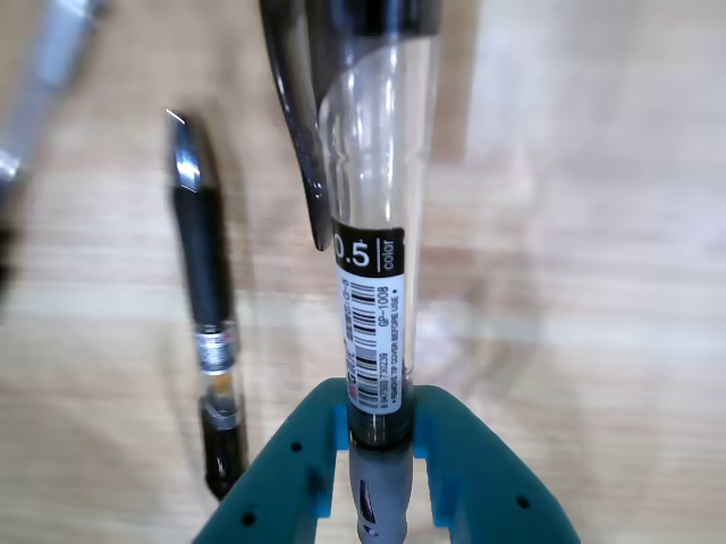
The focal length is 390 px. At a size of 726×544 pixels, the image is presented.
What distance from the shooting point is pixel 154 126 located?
131 millimetres

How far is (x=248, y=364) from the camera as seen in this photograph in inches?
6.55

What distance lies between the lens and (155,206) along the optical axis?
14.1cm

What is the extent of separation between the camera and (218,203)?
140mm

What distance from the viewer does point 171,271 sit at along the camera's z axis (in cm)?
15.3

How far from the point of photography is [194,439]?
185mm

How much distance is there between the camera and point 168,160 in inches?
5.30

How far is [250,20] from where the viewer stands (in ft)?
0.38
